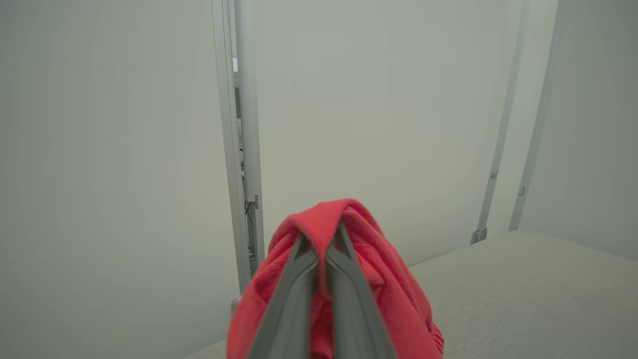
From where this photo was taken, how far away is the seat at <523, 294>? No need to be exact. Maybe 37 cm.
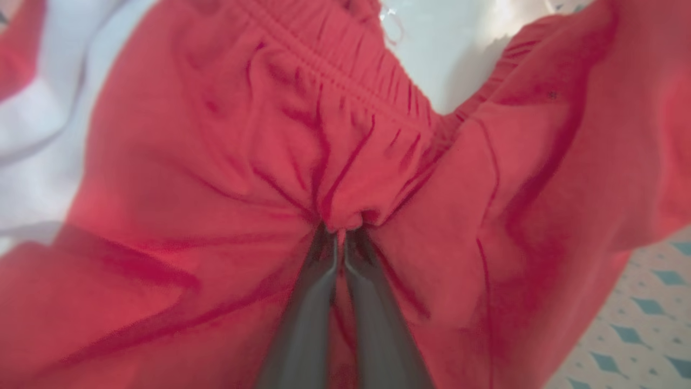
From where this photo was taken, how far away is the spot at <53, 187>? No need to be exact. Maybe 7 cm.
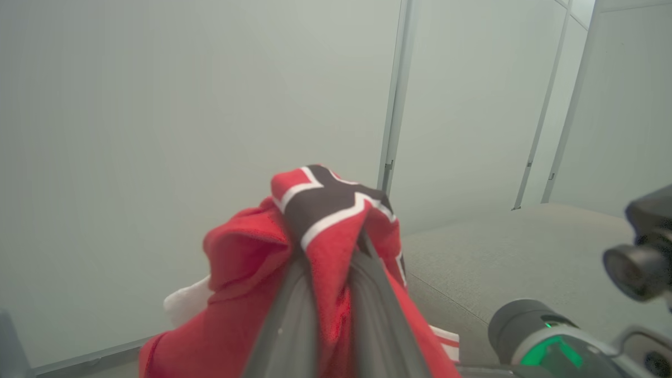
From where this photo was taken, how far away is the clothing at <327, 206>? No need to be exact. Maybe 7 cm.
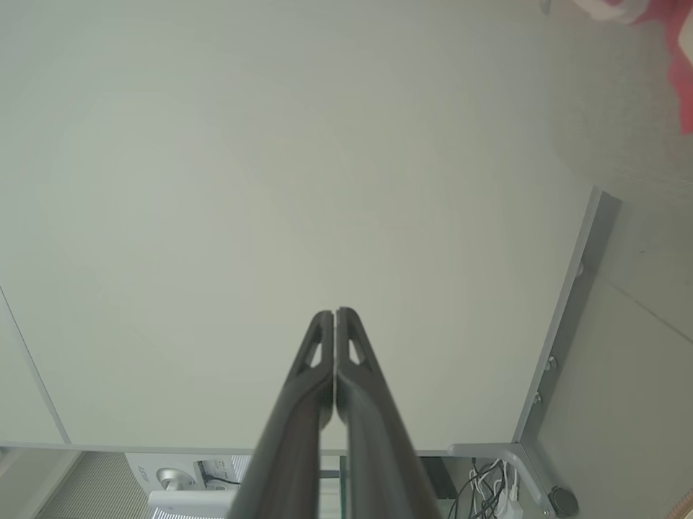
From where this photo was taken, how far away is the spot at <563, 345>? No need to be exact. Maybe 83 cm.
